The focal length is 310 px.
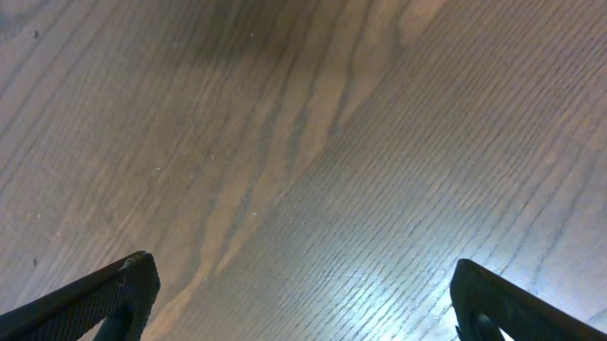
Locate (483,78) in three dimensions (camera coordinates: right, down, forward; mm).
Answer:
(118, -61, 202)

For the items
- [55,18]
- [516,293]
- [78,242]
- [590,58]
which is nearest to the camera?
[516,293]

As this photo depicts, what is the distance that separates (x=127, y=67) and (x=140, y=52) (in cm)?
1.6

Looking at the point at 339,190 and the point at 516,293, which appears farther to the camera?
the point at 339,190

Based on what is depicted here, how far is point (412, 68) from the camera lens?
208 mm

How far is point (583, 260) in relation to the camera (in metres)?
0.208

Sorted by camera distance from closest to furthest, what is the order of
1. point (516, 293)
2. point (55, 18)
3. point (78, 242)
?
point (516, 293)
point (55, 18)
point (78, 242)

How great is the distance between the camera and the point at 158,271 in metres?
0.256

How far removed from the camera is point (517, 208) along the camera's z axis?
8.25 inches

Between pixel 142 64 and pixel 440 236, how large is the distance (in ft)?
0.844

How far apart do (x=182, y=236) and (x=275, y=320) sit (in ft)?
0.329

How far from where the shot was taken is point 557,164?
0.664ft

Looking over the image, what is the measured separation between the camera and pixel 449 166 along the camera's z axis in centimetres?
21.2

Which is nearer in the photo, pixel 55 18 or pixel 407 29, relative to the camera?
pixel 407 29

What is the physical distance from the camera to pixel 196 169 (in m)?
0.240

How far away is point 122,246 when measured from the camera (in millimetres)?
258

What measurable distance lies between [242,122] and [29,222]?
0.218 meters

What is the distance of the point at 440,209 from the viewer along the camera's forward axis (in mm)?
217

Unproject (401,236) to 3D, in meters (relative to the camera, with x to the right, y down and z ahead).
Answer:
(0.071, 0.048, 0.223)

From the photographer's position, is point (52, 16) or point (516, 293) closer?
point (516, 293)

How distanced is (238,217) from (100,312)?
0.550 feet

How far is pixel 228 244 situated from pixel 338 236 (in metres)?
0.087

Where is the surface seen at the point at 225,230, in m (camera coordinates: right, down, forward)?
(-0.061, 0.047, 0.243)
